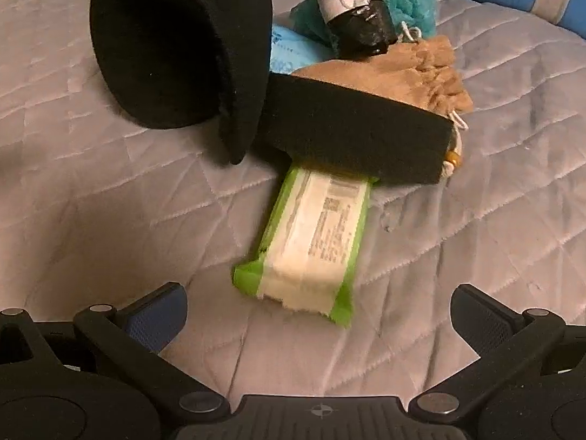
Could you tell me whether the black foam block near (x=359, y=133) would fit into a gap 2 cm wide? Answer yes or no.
no
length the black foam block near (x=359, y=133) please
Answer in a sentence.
Measured along its longest side, the black foam block near (x=359, y=133) is about 10.6 cm.
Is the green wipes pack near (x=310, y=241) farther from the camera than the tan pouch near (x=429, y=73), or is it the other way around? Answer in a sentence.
As for the green wipes pack near (x=310, y=241) and the tan pouch near (x=429, y=73), the farther away is the tan pouch.
